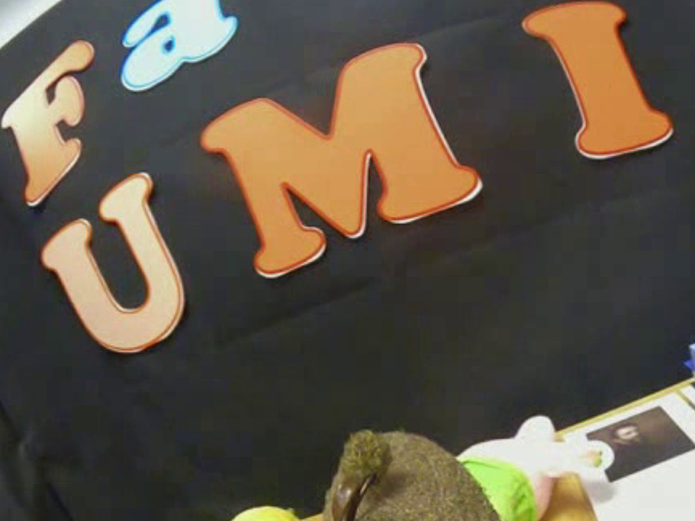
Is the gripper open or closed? I can't tell, because the gripper's fingers can't be clearly seen in the photo.
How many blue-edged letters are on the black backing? There is one blue-edged letter on the black backing.
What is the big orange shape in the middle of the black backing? A cut-out letter M.
Which has more distance from the camera: the spot located at (678, 481) or the point at (435, 439)? Tell me briefly. the point at (435, 439)
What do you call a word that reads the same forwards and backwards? A word that reads the same both ways is called a palindrome.
